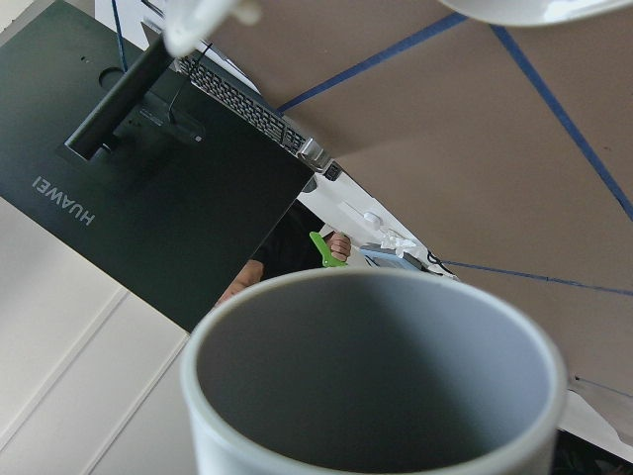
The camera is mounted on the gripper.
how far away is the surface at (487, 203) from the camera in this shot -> The z-distance from the camera to the surface at (487, 203) is 57.2 centimeters.
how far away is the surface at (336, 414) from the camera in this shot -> The z-distance from the camera to the surface at (336, 414) is 15.1 centimeters.
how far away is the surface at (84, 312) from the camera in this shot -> The z-distance from the camera to the surface at (84, 312) is 233.5 centimeters.
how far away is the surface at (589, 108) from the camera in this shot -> The z-distance from the camera to the surface at (589, 108) is 35.2 centimeters.
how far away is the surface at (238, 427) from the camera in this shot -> The z-distance from the camera to the surface at (238, 427) is 12.7 centimeters.
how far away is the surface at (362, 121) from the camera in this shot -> The z-distance from the camera to the surface at (362, 121) is 58.3 centimeters.
